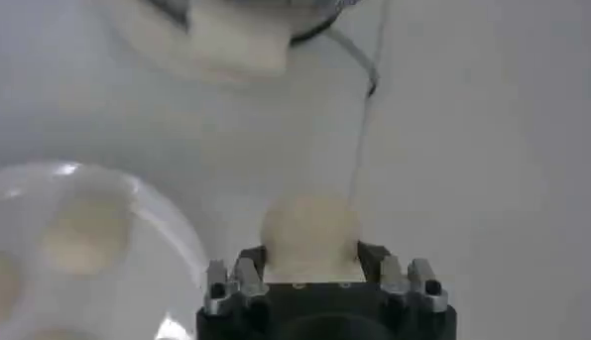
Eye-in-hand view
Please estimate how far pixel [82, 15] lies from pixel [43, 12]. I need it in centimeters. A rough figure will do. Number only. 4
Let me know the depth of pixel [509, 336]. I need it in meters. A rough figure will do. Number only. 0.68
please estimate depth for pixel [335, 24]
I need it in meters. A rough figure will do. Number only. 0.55
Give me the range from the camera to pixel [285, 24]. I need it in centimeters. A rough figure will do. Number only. 27
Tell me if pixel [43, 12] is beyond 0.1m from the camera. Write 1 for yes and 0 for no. 1
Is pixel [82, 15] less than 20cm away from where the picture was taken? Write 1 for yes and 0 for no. 0
